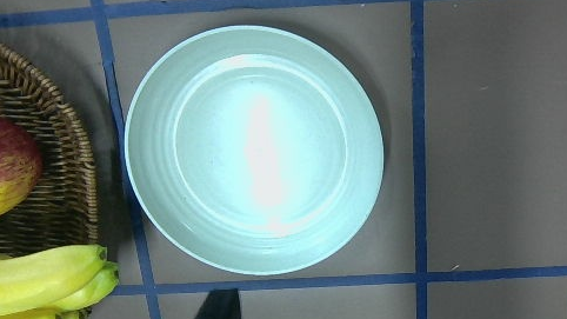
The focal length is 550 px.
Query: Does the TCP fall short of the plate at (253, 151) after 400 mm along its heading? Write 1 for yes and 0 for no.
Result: 0
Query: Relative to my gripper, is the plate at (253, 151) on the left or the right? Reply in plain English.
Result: The answer is left.
